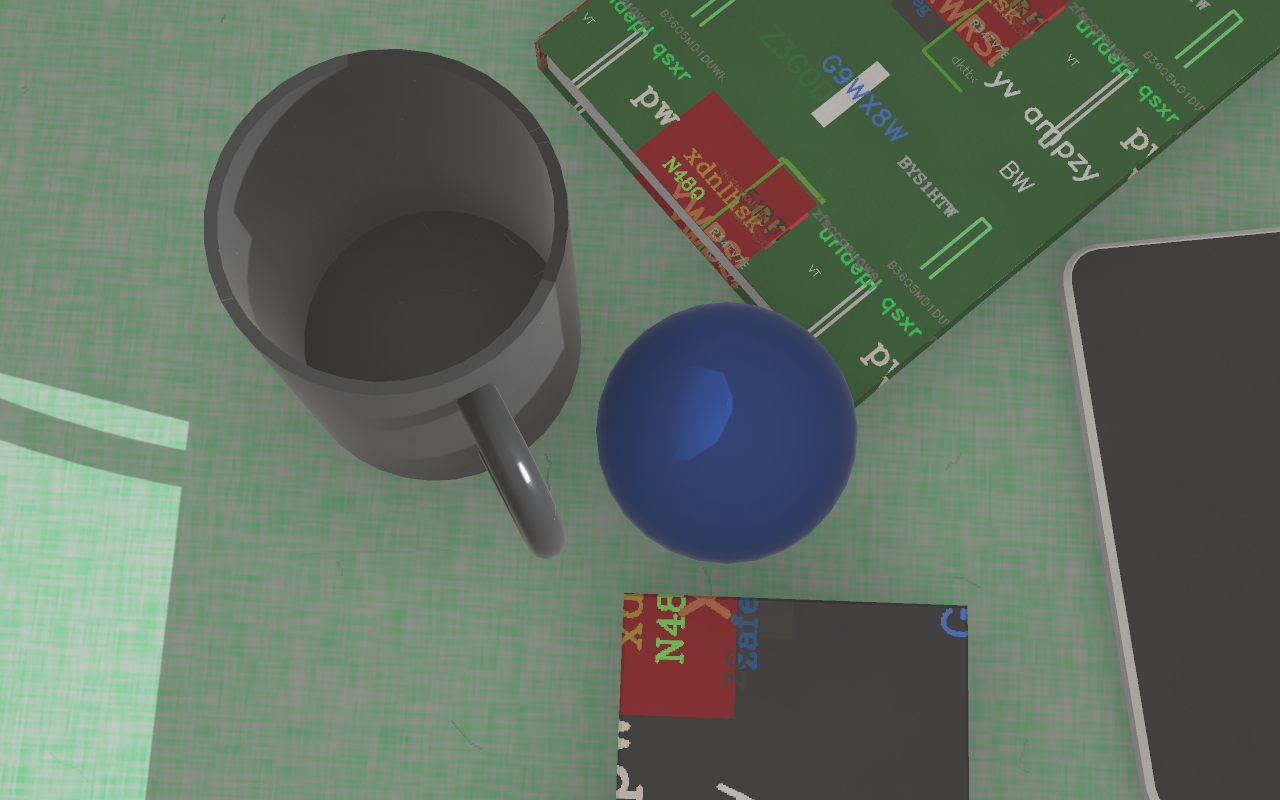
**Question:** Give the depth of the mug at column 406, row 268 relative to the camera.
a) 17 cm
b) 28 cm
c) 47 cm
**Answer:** c

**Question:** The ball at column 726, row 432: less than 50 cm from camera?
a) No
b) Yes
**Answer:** b

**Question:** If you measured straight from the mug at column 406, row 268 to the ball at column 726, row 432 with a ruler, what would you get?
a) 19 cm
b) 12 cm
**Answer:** b

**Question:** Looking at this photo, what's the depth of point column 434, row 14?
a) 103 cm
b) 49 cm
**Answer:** b

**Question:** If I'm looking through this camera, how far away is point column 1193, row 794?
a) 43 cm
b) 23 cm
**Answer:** a

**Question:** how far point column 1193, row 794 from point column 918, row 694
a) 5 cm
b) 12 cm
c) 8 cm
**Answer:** c

